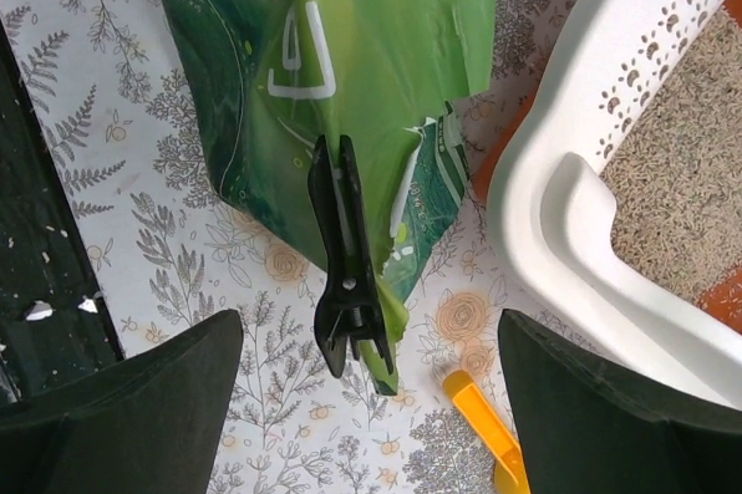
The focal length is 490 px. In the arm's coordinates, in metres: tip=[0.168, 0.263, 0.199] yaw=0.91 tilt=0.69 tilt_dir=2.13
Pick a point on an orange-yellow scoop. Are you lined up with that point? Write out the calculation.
Orange-yellow scoop: pixel (466, 395)
Spot straight below the gripper: (366, 315)
Error right in the image ≈ 0.119 m
Error up in the image ≈ -0.132 m
Image right, in the arm's axes = (cos(yaw), sin(yaw)) = (cos(0.91), sin(0.91)) = (0.614, 0.790)
Image up, in the arm's axes = (-sin(yaw), cos(yaw)) = (-0.790, 0.614)
Move = error right · image right + error up · image up = 0.119 · (0.614, 0.790) + (-0.132) · (-0.790, 0.614) = (0.177, 0.013) m
New position = tip + move = (0.168, 0.263) + (0.177, 0.013) = (0.345, 0.276) m
Distance to move = √(0.177² + 0.013²) = 0.177 m
Lined up (within 0.02 m)? 0.177 ≥ 0.02, so no
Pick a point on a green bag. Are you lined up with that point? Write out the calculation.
Green bag: pixel (303, 46)
Spot straight below the gripper: (366, 315)
Error right in the image ≈ -0.020 m
Error up in the image ≈ 0.076 m
Image right, in the arm's axes = (cos(yaw), sin(yaw)) = (cos(0.91), sin(0.91)) = (0.614, 0.790)
Image up, in the arm's axes = (-sin(yaw), cos(yaw)) = (-0.790, 0.614)
Move = error right · image right + error up · image up = -0.020 · (0.614, 0.790) + 0.076 · (-0.790, 0.614) = (-0.072, 0.031) m
New position = tip + move = (0.168, 0.263) + (-0.072, 0.031) = (0.096, 0.294) m
Distance to move = √((-0.072)² + 0.031²) = 0.078 m
Lined up (within 0.02 m)? 0.078 ≥ 0.02, so no
